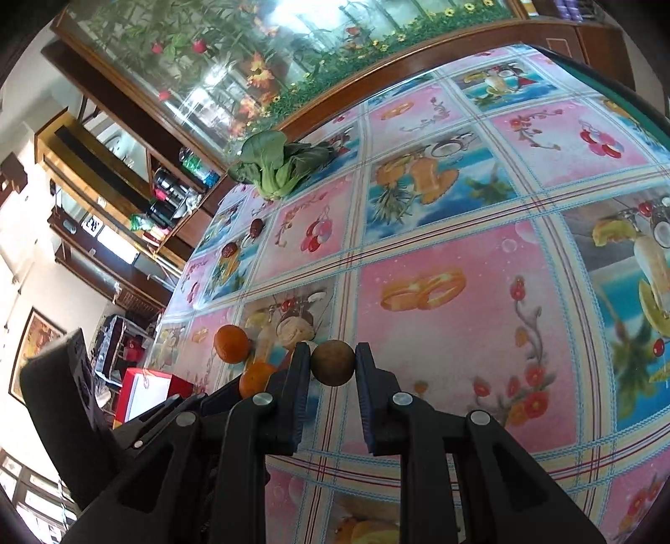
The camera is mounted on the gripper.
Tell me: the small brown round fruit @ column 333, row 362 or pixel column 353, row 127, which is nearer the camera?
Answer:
The small brown round fruit @ column 333, row 362
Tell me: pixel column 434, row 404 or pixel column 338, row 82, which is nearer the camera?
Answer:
Pixel column 434, row 404
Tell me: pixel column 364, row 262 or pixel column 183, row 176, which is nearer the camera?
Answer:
Pixel column 364, row 262
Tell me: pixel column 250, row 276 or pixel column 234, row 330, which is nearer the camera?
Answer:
Pixel column 234, row 330
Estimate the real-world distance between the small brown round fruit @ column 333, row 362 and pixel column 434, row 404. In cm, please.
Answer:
Around 5.5 centimeters
